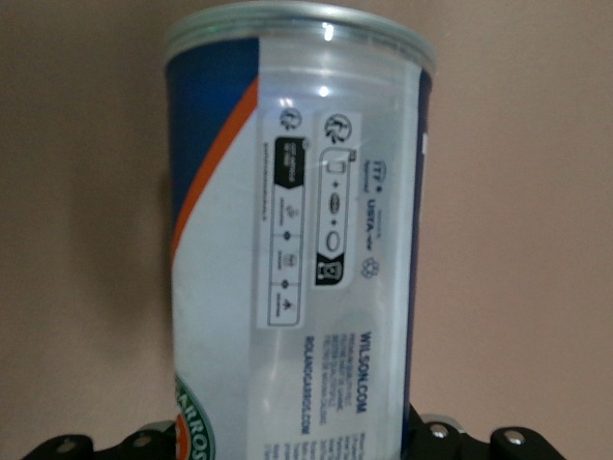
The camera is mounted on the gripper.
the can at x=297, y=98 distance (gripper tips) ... 121 millimeters
